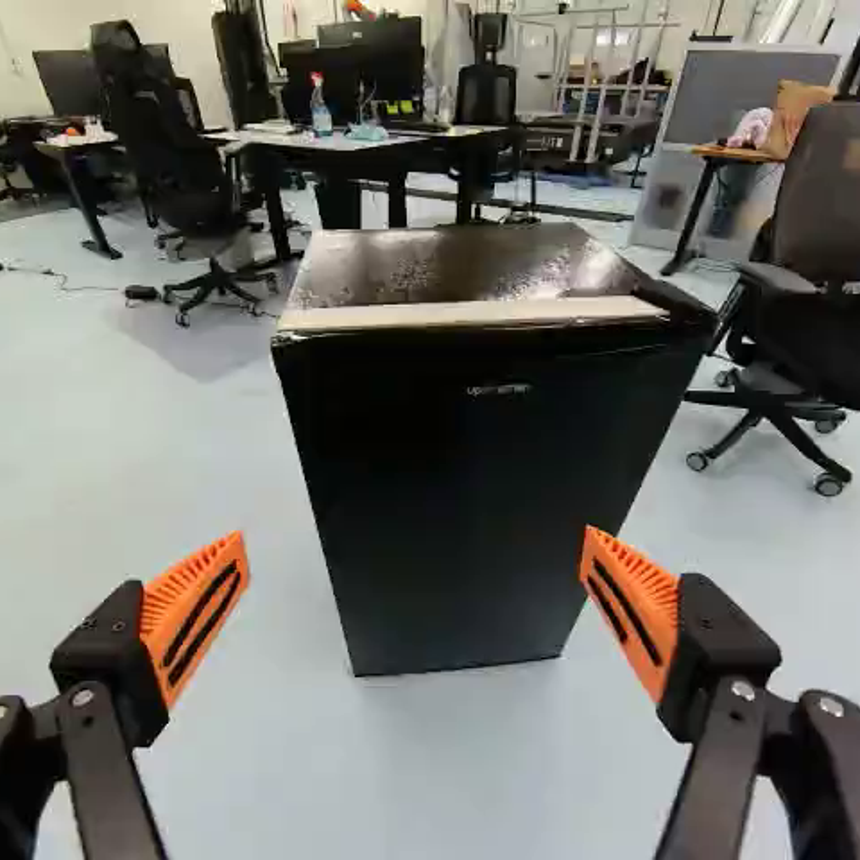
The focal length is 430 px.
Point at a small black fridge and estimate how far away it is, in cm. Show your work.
Location: (481, 475)
Edges: (298, 455), (662, 440)
Size in the image = √((662 − 298)² + (455 − 440)²) = 364 px
Actual size ≈ 45.5 cm
Distance = focal length × actual size ÷ size in the image = 430 × 45.5 ÷ 364 = 53.8 cm
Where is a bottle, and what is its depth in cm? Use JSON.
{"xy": [321, 106], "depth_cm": 202.6}
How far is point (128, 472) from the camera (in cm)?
142.7
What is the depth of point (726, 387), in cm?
169.4
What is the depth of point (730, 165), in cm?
266.3
